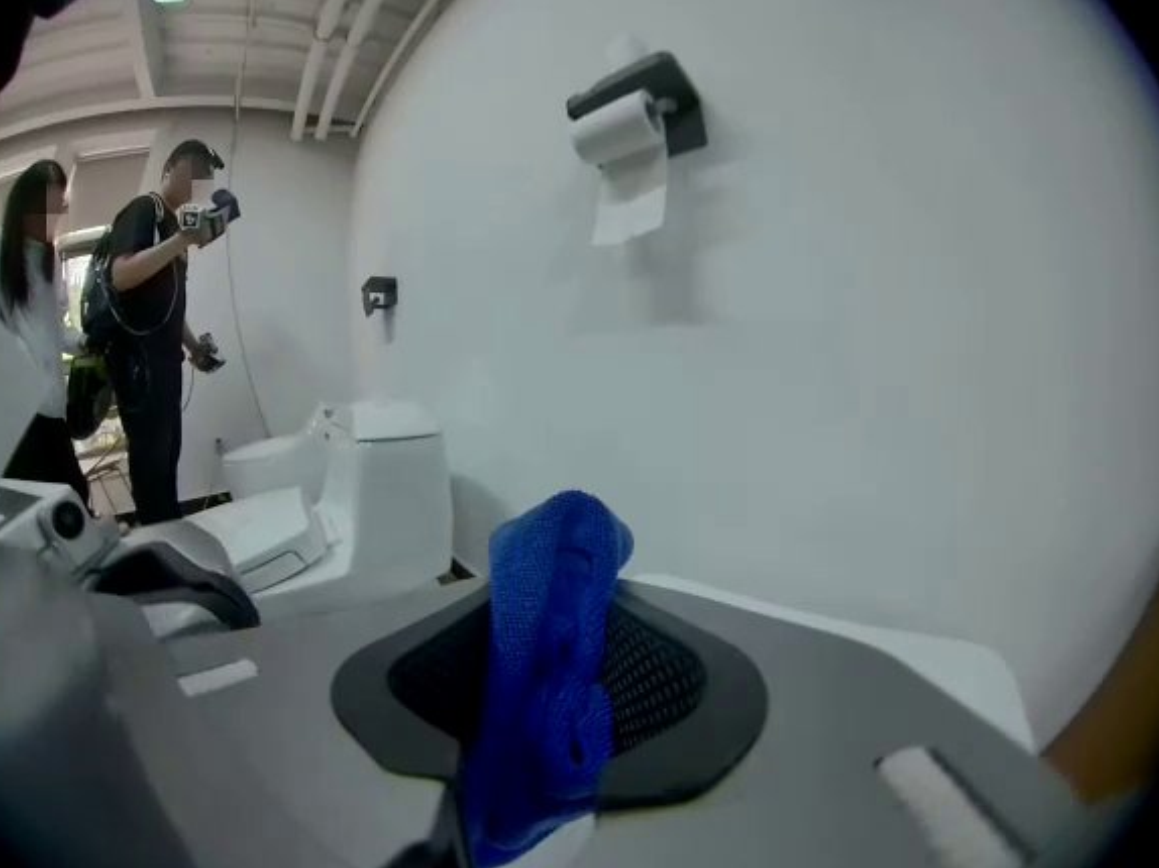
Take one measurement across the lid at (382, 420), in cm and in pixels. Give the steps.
True size ≈ 15.7 cm
Edges: (352, 420), (435, 420)
Size in the image = 435 - 352 = 83 px
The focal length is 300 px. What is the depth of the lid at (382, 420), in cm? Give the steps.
Depth = focal length * true size / size in the image = 300 * 15.7 / 83 = 56.7 cm
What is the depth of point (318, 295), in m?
1.688
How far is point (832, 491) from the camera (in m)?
0.276
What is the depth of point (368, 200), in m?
1.341
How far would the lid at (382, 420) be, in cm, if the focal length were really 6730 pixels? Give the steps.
Depth = focal length * true size / size in the image = 6730 * 15.7 / 83 = 1273.0 cm
